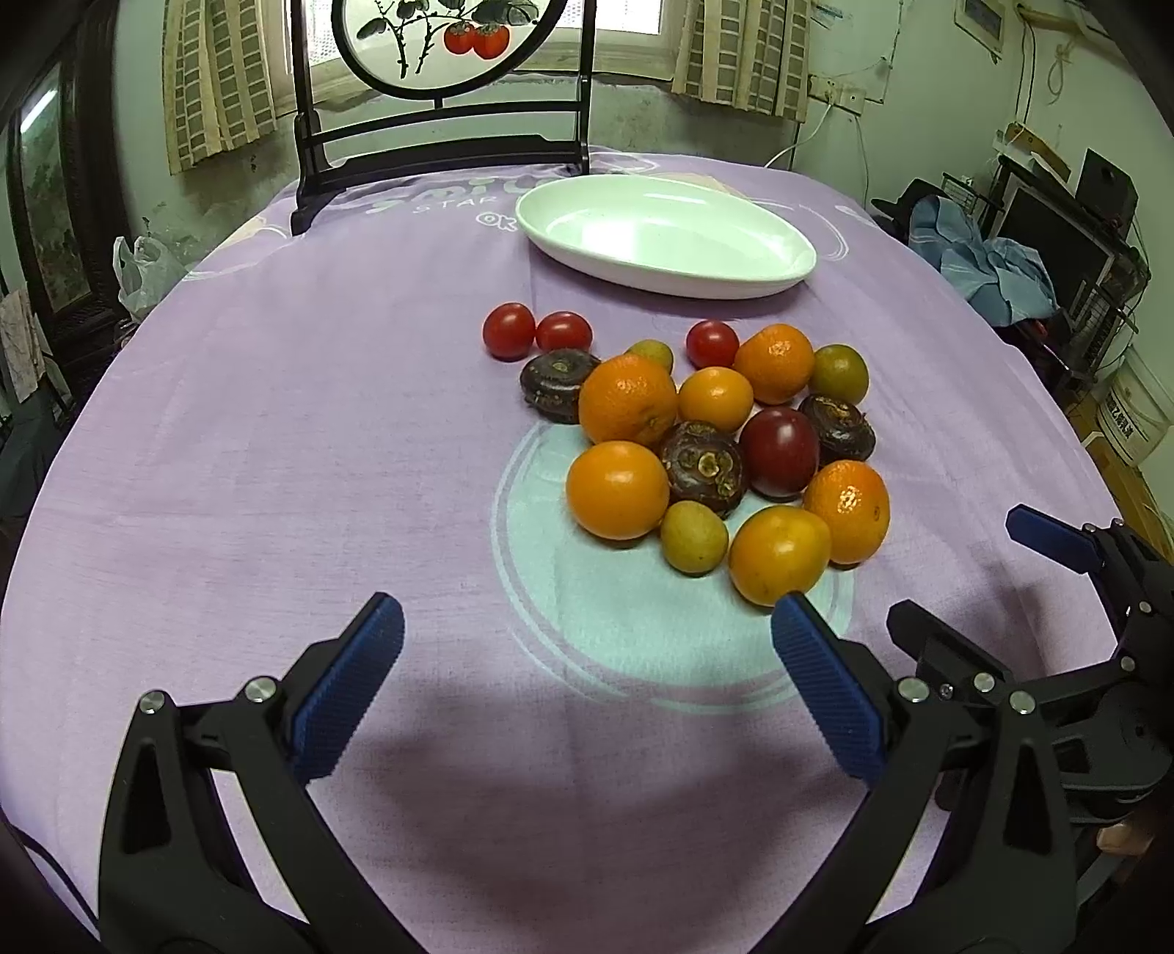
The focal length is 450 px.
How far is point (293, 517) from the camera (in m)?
0.17
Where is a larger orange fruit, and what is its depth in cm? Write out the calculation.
Location: (629, 395)
Opposite edges: (579, 396), (677, 402)
Span in pixels = √((677 - 579)² + (402 - 396)²) = 98 px
True span ≈ 4.2 cm
Depth = focal length × true span / span in pixels = 450 × 4.2 / 98 = 19.3 cm
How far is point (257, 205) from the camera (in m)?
0.83
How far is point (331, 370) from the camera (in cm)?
23.1
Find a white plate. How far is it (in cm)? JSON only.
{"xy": [650, 233], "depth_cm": 36.4}
